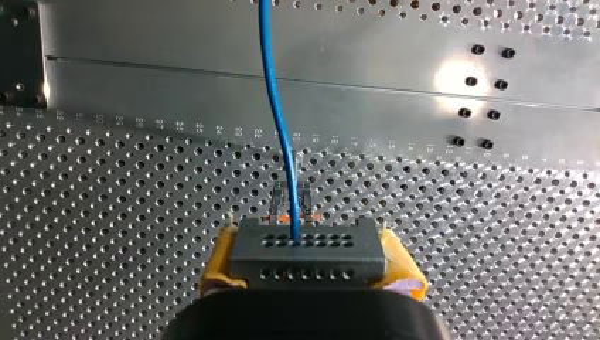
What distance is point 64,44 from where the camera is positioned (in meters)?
0.409

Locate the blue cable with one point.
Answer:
[278, 112]

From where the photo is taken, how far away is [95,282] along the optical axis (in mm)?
487

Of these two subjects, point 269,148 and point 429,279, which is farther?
point 429,279

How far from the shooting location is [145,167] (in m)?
0.446

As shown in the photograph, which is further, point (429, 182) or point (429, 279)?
point (429, 279)

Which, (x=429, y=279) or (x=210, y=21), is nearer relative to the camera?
(x=210, y=21)

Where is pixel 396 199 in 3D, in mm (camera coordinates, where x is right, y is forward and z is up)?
(103, 461, -18)

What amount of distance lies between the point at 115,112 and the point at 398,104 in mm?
284

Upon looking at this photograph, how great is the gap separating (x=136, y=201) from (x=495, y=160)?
384mm

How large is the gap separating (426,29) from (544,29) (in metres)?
0.113

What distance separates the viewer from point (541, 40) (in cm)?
41.3

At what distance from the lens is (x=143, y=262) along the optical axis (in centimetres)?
48.0

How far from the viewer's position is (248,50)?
41.2 cm

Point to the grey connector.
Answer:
(307, 257)

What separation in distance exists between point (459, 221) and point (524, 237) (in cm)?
7.7

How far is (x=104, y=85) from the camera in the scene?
421 mm

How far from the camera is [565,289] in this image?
49.7 cm

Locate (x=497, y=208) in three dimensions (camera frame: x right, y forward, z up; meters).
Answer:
(0.213, 0.466, -0.029)
